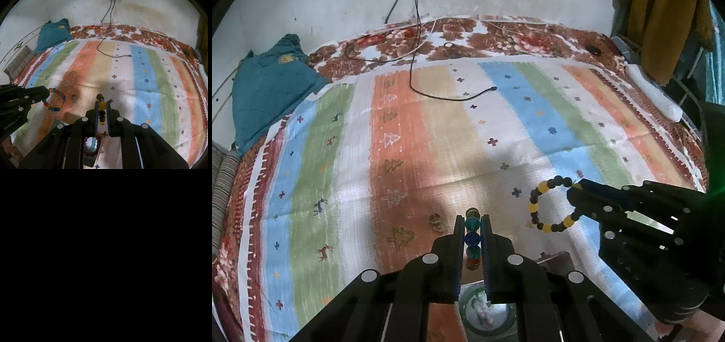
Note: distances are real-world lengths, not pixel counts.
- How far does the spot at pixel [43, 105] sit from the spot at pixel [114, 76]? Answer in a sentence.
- The distance of the spot at pixel [114, 76] from the spot at pixel [43, 105] is about 33.3 centimetres.
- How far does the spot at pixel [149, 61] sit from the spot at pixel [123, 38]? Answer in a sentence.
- The distance of the spot at pixel [123, 38] from the spot at pixel [149, 61] is about 31.6 centimetres.
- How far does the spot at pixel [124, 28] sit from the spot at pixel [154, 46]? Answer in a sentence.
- The distance of the spot at pixel [154, 46] from the spot at pixel [124, 28] is about 34.6 centimetres.
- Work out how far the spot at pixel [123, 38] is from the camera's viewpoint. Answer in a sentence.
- In this image, the depth of the spot at pixel [123, 38] is roughly 56.8 centimetres.
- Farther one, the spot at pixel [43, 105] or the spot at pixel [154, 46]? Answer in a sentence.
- Of the spot at pixel [43, 105] and the spot at pixel [154, 46], the more distant from the viewpoint is the spot at pixel [154, 46].
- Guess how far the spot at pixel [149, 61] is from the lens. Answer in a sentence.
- The camera sees the spot at pixel [149, 61] at a depth of 39.7 centimetres.
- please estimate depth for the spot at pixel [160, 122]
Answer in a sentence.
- The spot at pixel [160, 122] is at a depth of 21.0 centimetres.
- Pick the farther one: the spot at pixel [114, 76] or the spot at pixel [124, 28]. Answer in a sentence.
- Checking the spot at pixel [114, 76] against the spot at pixel [124, 28], the farther from the camera turns out to be the spot at pixel [124, 28].
